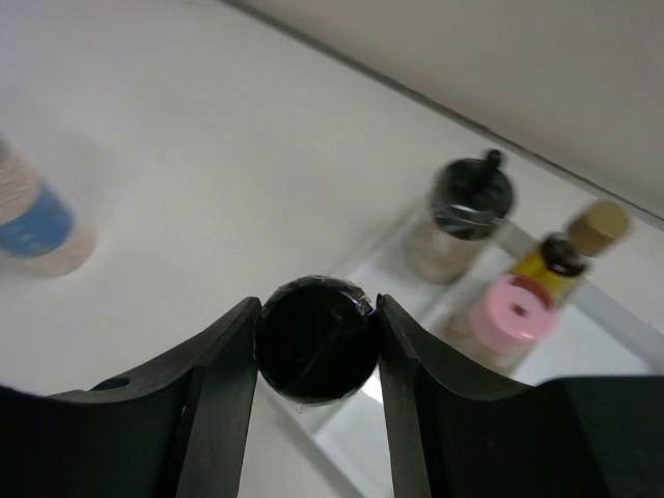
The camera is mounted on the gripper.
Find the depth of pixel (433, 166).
Its depth is about 45.1 cm.
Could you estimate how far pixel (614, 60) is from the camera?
37.1 cm or so.
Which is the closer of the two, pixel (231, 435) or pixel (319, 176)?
I'd say pixel (231, 435).
